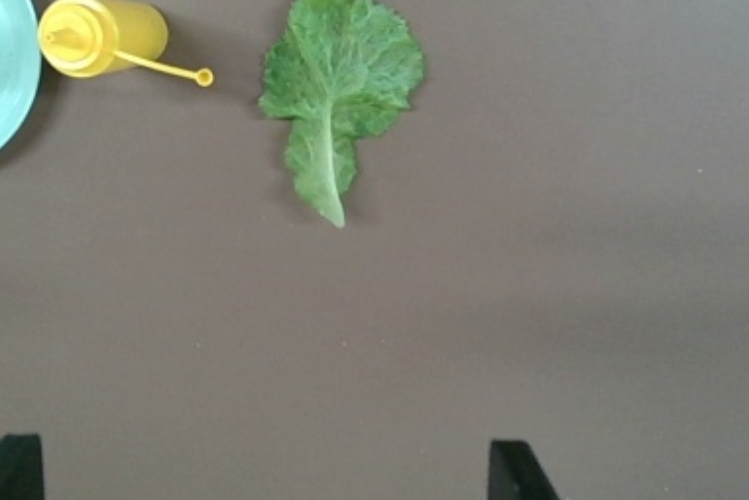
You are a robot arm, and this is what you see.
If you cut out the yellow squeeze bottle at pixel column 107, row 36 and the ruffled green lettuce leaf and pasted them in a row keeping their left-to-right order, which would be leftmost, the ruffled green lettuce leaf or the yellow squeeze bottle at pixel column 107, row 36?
the yellow squeeze bottle
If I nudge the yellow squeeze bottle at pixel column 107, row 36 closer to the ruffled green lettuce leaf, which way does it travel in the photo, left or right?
right
